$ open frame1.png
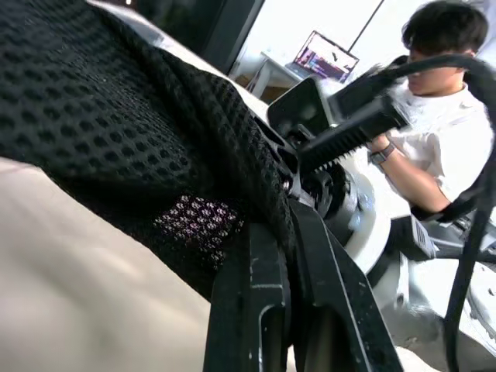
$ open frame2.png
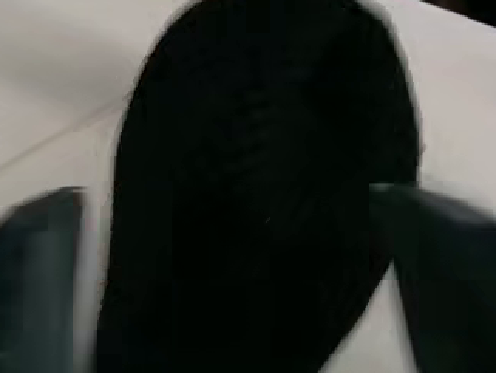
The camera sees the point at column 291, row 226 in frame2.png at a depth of 11.5 centimetres.
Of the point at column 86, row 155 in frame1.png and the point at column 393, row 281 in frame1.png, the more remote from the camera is the point at column 393, row 281 in frame1.png.
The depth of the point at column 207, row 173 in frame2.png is 11.0 centimetres.
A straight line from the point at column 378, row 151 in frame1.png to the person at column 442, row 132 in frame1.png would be 18.9 centimetres long.
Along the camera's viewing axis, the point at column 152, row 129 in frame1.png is 7.6 centimetres out.
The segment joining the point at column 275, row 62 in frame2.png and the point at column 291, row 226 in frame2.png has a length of 3.0 centimetres.
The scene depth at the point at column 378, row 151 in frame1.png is 87.4 centimetres.
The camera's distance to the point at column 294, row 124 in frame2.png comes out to 11.1 centimetres.
